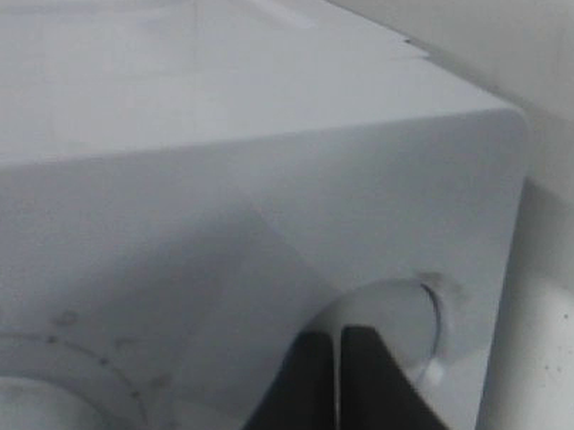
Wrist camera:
Is the separation between pixel 80,101 and the camera under 14 cm? (Y/N) Y.
Is the separation between pixel 41,352 and the camera under 20 cm? (Y/N) Y.
Is the separation between pixel 317,12 and the camera under 7.9 cm? (Y/N) N.
Is the separation between the round button located at 417,325 and the camera under 15 cm? (Y/N) Y.
Is the separation between pixel 264,0 and the camera under 30 cm? (Y/N) Y.
